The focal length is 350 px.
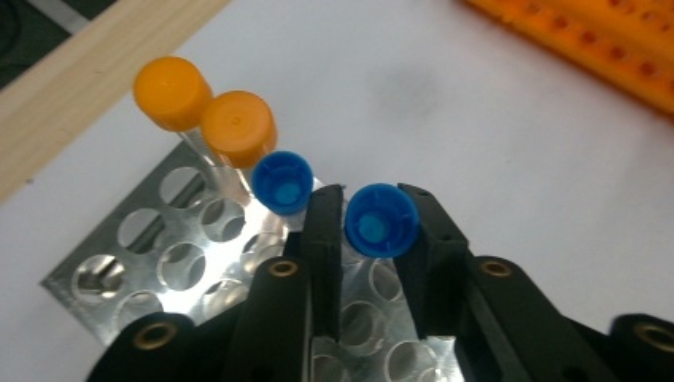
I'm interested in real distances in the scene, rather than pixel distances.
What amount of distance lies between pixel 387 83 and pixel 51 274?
221 mm

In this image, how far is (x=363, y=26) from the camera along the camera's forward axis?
10.61 inches

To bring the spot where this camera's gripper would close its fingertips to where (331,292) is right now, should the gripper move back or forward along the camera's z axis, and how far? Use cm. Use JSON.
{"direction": "back", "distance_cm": 3.5}

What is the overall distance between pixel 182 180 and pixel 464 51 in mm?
226

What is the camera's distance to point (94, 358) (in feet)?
0.624

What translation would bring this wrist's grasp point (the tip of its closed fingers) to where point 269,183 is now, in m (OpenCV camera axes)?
(-0.026, -0.008, -0.031)

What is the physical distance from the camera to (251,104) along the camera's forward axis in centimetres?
10.0

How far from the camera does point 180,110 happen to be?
0.340ft

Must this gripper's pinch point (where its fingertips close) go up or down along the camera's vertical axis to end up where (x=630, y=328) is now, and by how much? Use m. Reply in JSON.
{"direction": "down", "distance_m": 0.016}

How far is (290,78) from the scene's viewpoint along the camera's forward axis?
25.2 cm

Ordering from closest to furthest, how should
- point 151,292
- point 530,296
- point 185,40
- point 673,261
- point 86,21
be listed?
point 530,296 → point 151,292 → point 673,261 → point 185,40 → point 86,21

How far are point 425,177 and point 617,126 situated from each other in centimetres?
14.9

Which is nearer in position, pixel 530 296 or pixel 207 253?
pixel 530 296

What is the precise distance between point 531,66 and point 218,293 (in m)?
0.269

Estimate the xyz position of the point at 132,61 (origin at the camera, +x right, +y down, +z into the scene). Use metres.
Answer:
(-0.166, -0.106, 0.280)

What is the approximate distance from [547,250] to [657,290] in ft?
0.222

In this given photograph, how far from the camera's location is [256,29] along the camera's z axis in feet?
0.875

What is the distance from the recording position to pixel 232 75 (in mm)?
252

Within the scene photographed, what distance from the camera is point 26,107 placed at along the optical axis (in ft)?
0.865

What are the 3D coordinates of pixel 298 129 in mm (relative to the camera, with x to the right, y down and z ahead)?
(-26, -42, 239)

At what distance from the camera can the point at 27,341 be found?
19.2cm

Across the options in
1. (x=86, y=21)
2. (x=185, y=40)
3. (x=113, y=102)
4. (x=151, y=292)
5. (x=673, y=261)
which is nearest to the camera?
(x=151, y=292)

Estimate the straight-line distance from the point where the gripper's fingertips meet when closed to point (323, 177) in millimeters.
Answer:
118

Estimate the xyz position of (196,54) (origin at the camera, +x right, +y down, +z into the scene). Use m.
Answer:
(-0.105, -0.102, 0.258)

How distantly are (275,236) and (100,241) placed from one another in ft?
0.234

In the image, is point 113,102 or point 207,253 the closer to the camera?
point 207,253
